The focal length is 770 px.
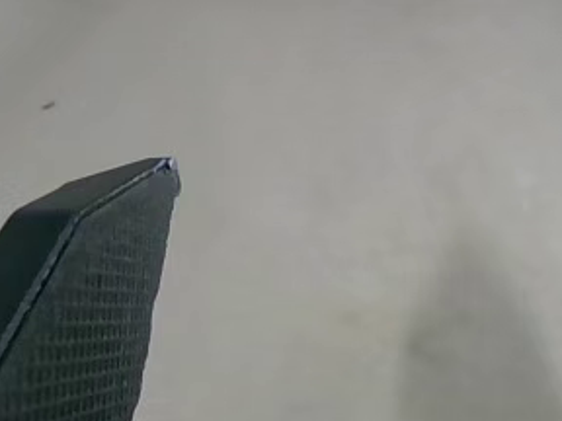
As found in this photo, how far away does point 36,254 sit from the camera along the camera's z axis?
2.93 inches

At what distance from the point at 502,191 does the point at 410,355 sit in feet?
0.14

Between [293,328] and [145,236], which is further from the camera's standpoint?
[293,328]

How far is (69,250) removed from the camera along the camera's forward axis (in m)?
0.08

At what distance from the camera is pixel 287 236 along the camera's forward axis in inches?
6.15

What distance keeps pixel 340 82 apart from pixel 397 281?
0.196ft

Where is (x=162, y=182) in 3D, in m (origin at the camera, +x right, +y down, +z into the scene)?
(-0.015, -0.004, 0.101)

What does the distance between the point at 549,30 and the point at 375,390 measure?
11.5 centimetres

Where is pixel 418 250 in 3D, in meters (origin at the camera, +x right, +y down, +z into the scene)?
(0.027, 0.008, 0.151)

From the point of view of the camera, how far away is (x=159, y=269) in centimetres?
10.0

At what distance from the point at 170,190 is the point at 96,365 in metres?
0.03

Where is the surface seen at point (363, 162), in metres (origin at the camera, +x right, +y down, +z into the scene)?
(0.018, -0.011, 0.168)

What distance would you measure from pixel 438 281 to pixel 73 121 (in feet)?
0.30

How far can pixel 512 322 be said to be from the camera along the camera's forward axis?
0.14 metres

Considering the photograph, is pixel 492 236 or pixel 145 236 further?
pixel 492 236

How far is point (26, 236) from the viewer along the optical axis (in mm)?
77

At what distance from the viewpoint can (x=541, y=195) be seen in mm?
158

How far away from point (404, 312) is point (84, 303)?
0.252 ft

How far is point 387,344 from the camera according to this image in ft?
0.46

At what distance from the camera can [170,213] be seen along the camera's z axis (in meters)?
0.10
